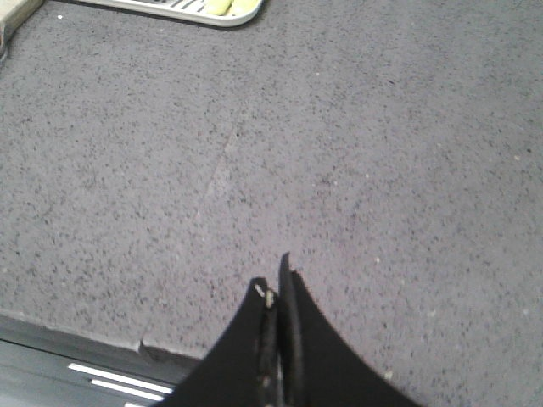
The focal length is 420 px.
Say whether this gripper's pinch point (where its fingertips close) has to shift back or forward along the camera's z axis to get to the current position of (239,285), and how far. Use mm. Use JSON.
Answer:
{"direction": "forward", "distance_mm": 149}

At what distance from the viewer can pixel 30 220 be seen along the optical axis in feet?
0.953

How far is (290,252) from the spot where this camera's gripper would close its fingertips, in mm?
164

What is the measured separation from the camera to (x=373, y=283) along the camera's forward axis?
26.8 cm

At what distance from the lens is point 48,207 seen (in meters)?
0.297

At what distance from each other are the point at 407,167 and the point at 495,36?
0.699 feet

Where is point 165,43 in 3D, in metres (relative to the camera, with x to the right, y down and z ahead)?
(-0.100, -0.145, 0.406)

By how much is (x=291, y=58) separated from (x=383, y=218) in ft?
0.621

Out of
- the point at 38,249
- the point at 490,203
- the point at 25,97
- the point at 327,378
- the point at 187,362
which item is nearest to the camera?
the point at 327,378

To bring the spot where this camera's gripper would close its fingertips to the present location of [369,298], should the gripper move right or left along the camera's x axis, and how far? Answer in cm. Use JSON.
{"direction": "right", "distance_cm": 6.0}

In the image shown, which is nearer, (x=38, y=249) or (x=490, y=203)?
(x=38, y=249)

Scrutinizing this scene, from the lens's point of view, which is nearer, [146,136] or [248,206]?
[248,206]

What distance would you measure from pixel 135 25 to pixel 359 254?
12.58 inches

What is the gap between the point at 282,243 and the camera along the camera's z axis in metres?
0.284

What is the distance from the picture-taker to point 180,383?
6.8 cm

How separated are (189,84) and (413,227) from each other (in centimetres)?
22.5

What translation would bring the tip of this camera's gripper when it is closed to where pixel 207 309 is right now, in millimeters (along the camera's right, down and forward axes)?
(-41, 39, 140)

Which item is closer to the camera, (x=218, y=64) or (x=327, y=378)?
(x=327, y=378)

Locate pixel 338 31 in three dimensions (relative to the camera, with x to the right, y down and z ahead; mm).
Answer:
(70, -165, 427)

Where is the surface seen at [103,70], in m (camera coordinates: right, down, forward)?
(-0.150, -0.112, 0.382)

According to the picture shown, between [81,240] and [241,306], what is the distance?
0.222m

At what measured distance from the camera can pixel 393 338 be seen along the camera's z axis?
0.816 ft

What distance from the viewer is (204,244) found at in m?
0.282

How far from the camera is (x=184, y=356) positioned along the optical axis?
0.791 ft

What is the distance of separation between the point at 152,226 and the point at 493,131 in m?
0.283

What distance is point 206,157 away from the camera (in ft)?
1.069

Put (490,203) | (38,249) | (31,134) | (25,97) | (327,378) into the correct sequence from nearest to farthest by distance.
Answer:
(327,378) < (38,249) < (490,203) < (31,134) < (25,97)
